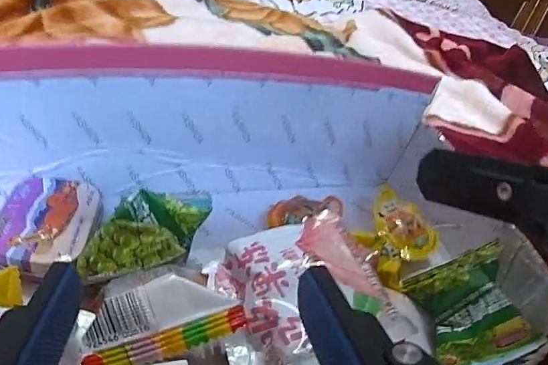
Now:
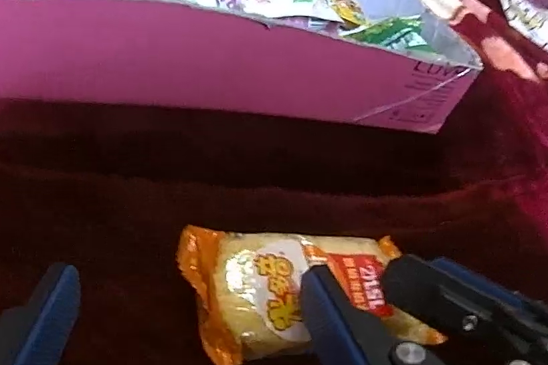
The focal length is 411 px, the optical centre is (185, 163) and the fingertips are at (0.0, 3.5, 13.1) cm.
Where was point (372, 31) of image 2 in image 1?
[443, 283]
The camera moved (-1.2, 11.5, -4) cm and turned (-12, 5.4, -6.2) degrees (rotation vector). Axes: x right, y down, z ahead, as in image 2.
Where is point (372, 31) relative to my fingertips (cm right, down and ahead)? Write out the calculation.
Match in image 1: (443, 283)
Lens distortion: too large to triangulate
Depth by eye ≈ 22.2 cm
Right of the camera ≈ 11.3 cm
Down from the camera ≈ -8.0 cm
Offset = (right, down, depth) - fingertips = (11.3, -8.0, 22.2) - (0.0, 3.5, 13.1) = (11.3, -11.5, 9.1) cm
If I closed now, would that point be between the fingertips? no
